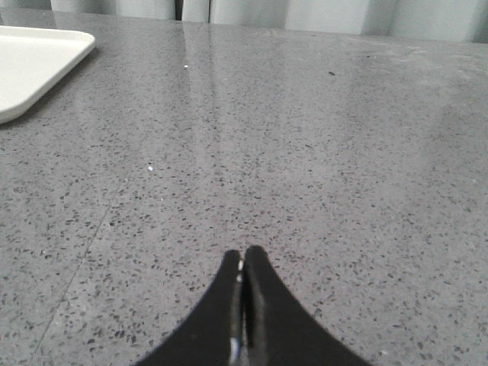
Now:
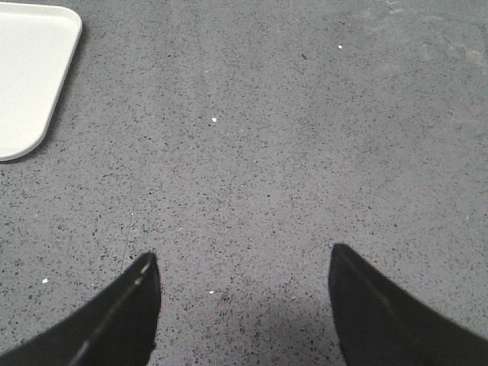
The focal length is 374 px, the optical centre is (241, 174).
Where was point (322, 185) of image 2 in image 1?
[381, 163]
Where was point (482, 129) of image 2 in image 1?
out of view
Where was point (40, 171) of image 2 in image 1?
[11, 140]
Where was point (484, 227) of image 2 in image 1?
out of view
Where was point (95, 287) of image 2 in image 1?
[48, 255]
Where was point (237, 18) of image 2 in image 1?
[256, 51]
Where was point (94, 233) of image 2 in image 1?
[63, 197]
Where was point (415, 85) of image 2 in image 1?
[463, 94]
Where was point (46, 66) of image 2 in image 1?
[49, 69]
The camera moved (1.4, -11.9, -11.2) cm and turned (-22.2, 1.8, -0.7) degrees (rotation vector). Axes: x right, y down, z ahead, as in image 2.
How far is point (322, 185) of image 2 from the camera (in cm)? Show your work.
In image 1: (381, 163)
Lens distortion: small
Corrected for the turn = (381, 163) rotated by (22.2, -1.8, 0.7) degrees = (381, 11)
Parallax in y = 11 - 185 = -174 px
Pixels from centre = 11 - 174 = -163 px
Depth = (focal length * move down - pixels from centre * move ahead) / parallax = (374 * (-11.9) - (-163) * (-11.2)) / (-174) = (-4450.6 - 1825.6) / (-174) = -6276.2 / (-174) = 36.1 cm
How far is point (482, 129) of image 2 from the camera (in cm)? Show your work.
In image 1: out of view, so can't triangulate
Estimated depth: about 42.4 cm
